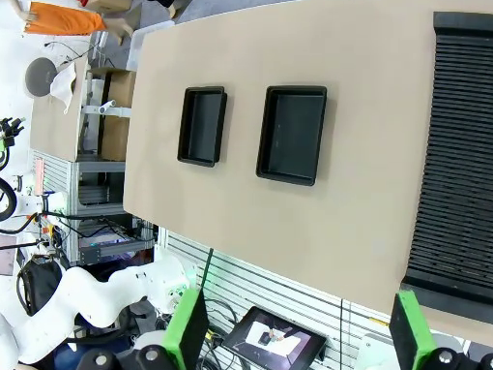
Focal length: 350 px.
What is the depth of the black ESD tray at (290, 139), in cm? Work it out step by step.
Actual size ≈ 19.1 cm
Edge pixels: (285, 181), (297, 86)
Size in pixels = √((297 - 285)² + (181 - 86)²) = 96 px
Depth = focal length · actual size / size in pixels = 350 · 19.1 / 96 = 69.6 cm
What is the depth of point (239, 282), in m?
0.991
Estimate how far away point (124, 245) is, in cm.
209.1
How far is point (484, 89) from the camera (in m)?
0.468
